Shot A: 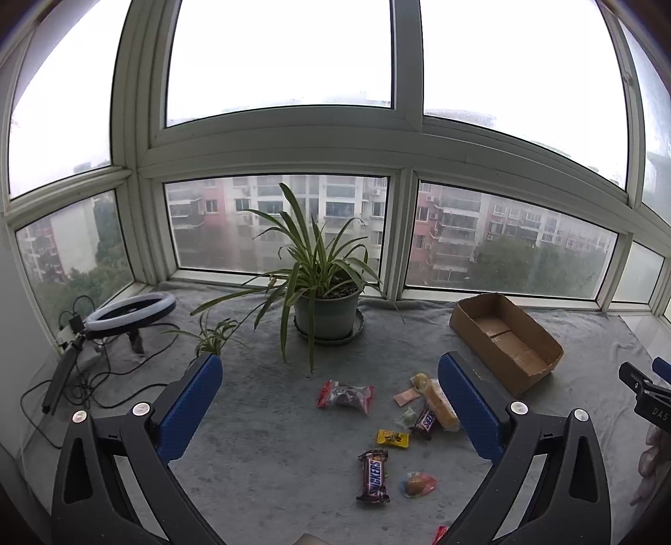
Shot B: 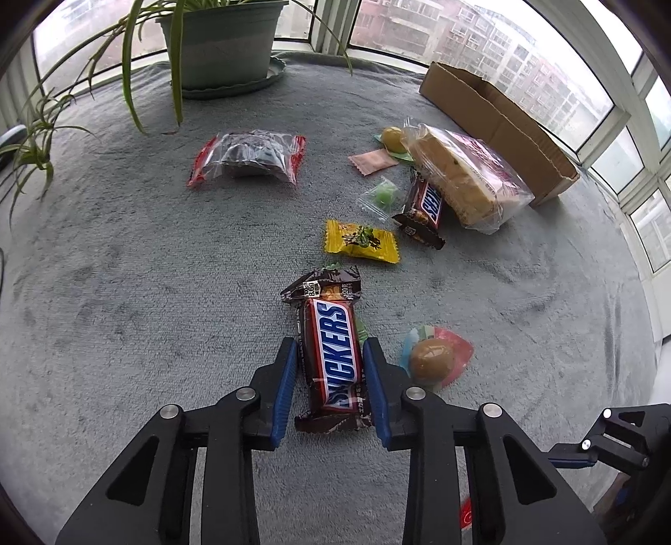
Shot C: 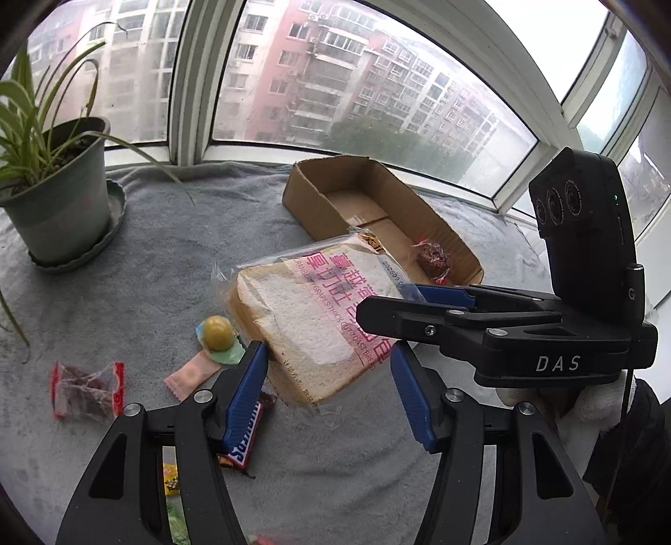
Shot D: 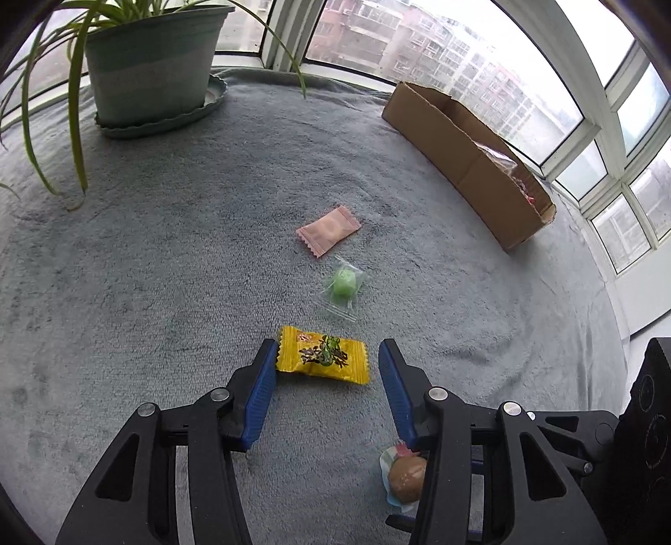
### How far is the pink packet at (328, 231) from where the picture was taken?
The camera is 16.6 centimetres from the pink packet at (328, 231).

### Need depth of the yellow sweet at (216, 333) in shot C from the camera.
The camera is 19.2 centimetres from the yellow sweet at (216, 333) in shot C.

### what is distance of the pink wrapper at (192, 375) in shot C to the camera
I'd say 17.5 centimetres.

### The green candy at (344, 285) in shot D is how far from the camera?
Maybe 14.5 centimetres.

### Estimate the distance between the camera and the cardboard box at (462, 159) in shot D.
Looks like 24.4 centimetres.

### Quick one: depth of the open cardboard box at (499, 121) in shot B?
Somewhere near 22.3 centimetres.

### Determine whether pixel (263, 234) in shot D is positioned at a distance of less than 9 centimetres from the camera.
no

